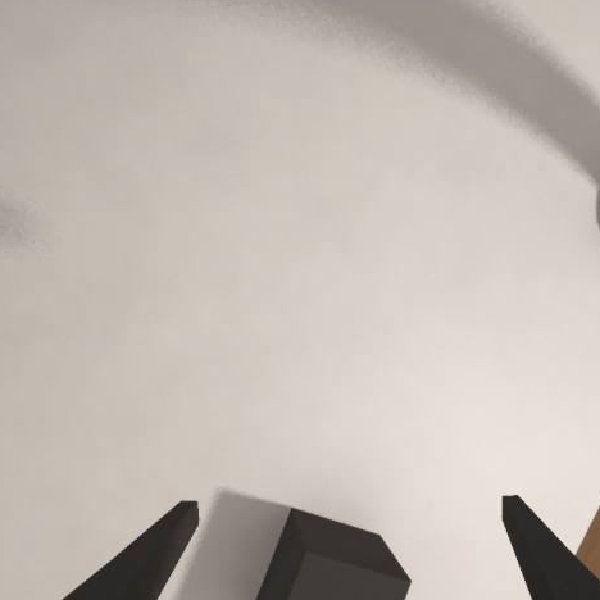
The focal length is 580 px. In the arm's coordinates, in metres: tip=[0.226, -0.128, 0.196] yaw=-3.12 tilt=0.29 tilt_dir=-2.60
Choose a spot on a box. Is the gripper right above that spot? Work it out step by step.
Box: at (330, 576)
Going straight down, the gripper lands at: (279, 394)
Offset right in the image ≈ 0.021 m
Offset up in the image ≈ -0.095 m
Image right, in the arm's axes = (cos(yaw), sin(yaw)) = (cos(-3.12), sin(-3.12)) = (-1.000, -0.022)
Image up, in the arm's axes = (-sin(yaw), cos(yaw)) = (0.022, -1.000)
Move = offset right · image right + offset up · image up = 0.021 · (-1.000, -0.022) + (-0.095) · (0.022, -1.000) = (-0.023, 0.095) m
New position = tip + move = (0.226, -0.128) + (-0.023, 0.095) = (0.203, -0.033) m
Length of the move = √((-0.023)² + 0.095²) = 0.098 m
Lined up (within 0.02 m)? 0.098 ≥ 0.02, so no
